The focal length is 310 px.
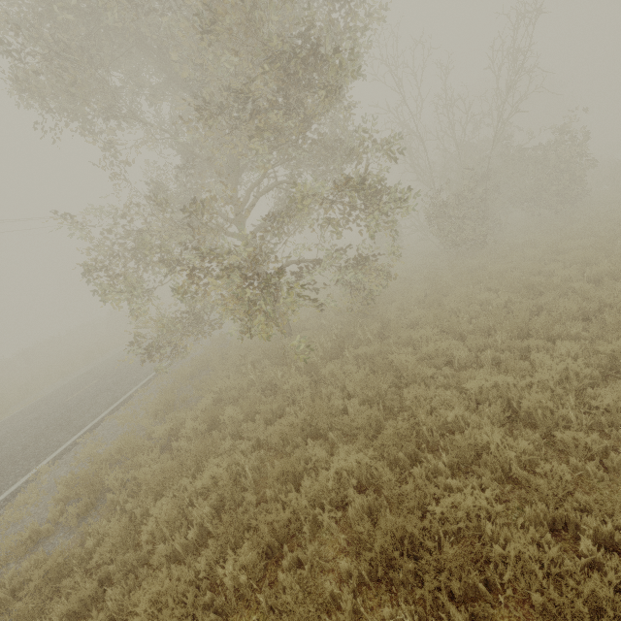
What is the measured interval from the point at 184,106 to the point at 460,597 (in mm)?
10907

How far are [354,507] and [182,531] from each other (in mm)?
2779

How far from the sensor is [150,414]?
9.30m

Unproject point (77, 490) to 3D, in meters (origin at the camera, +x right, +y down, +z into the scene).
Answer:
(-4.78, 3.69, 6.36)

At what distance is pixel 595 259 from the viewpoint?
9.68 metres

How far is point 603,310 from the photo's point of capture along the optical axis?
728 centimetres

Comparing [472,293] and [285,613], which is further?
[472,293]

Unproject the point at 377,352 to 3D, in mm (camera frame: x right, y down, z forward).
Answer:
(1843, 1153, 8484)

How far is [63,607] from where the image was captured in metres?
4.15

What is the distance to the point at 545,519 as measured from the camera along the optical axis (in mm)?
3633

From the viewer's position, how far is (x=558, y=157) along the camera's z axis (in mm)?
16500

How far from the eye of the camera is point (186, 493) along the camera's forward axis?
5.71 metres

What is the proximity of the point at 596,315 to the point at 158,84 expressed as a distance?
15.1 m

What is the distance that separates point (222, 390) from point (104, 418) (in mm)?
4668

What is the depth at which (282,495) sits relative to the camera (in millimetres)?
4637

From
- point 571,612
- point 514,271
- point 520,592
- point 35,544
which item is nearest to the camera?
point 571,612

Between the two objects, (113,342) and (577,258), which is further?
(113,342)

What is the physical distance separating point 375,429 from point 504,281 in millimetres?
7002

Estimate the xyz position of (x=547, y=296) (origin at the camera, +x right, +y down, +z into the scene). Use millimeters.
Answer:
(6506, -386, 8516)

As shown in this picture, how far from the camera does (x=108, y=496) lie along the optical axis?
621 cm

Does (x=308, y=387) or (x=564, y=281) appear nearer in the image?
(x=308, y=387)

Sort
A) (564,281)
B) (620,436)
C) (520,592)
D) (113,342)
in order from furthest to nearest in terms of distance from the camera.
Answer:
(113,342)
(564,281)
(620,436)
(520,592)
